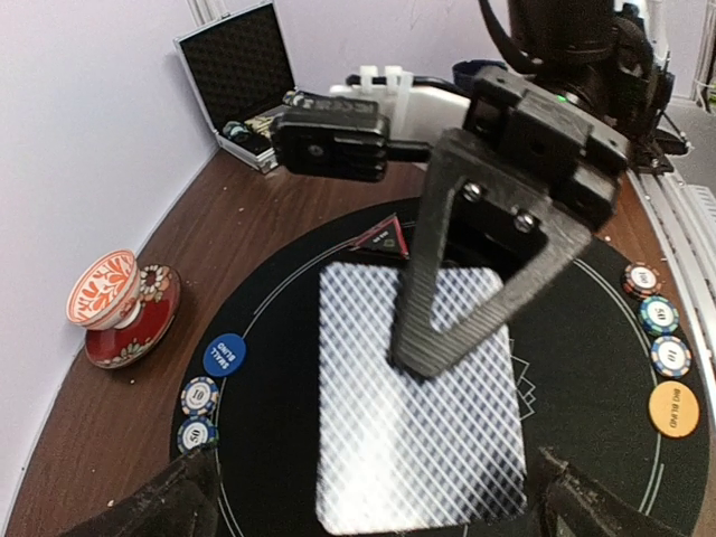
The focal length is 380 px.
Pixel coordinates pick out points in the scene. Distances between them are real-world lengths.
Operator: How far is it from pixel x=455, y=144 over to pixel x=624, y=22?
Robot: 16.8 cm.
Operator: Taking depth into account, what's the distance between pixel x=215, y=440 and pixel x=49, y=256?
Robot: 34.9 cm.
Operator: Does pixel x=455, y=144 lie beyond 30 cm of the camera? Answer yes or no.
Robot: No.
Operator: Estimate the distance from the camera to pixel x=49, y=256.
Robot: 37.7 cm.
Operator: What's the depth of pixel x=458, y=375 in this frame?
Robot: 11.6 cm.
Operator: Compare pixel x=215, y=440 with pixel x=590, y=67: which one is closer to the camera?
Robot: Pixel x=590, y=67.
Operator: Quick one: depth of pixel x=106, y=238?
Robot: 47.2 cm.
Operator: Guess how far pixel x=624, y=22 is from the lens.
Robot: 15.7 cm.
